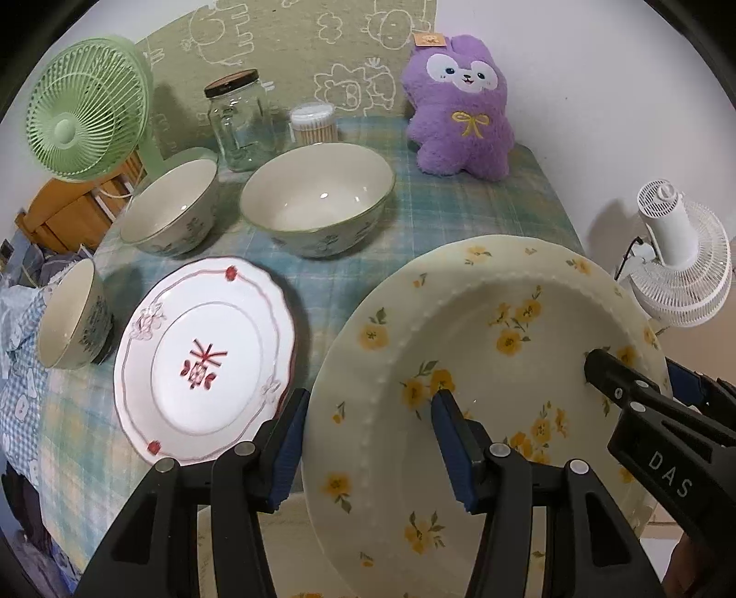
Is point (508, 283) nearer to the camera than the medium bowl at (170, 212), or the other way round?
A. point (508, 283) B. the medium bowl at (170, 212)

A

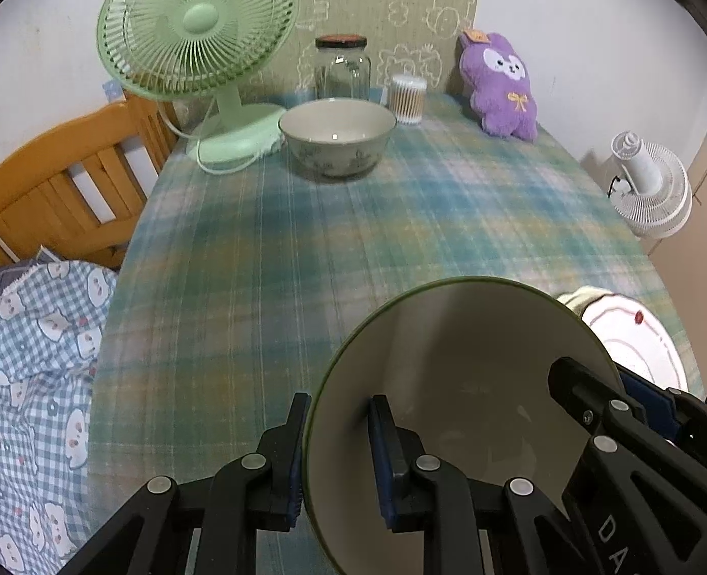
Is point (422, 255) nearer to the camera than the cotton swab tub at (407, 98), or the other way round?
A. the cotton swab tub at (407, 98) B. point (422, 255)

B

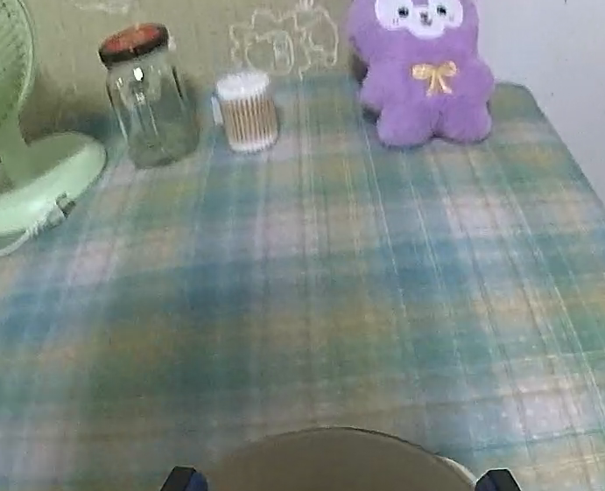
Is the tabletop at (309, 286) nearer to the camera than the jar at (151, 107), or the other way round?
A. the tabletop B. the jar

A

